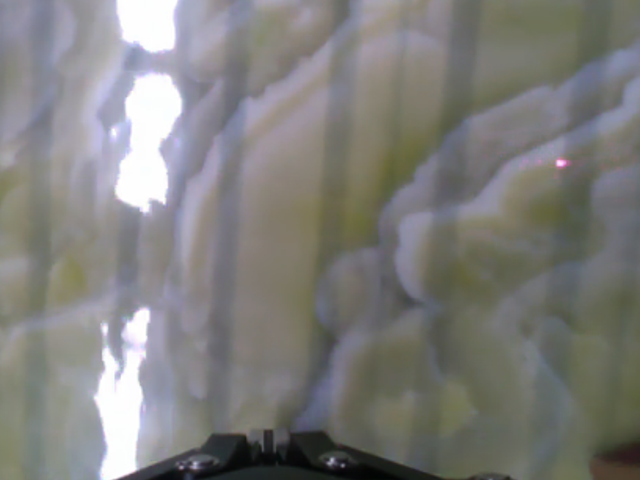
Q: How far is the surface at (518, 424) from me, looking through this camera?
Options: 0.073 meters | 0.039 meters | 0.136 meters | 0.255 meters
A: 0.255 meters
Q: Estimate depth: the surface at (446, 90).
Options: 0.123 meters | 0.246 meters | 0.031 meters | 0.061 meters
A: 0.246 meters
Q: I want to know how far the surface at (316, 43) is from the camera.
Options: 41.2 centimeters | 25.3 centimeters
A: 25.3 centimeters
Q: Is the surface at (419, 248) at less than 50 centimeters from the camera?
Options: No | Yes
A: Yes
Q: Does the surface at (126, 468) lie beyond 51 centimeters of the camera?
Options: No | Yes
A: No
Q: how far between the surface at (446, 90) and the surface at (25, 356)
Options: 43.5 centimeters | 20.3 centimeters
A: 20.3 centimeters
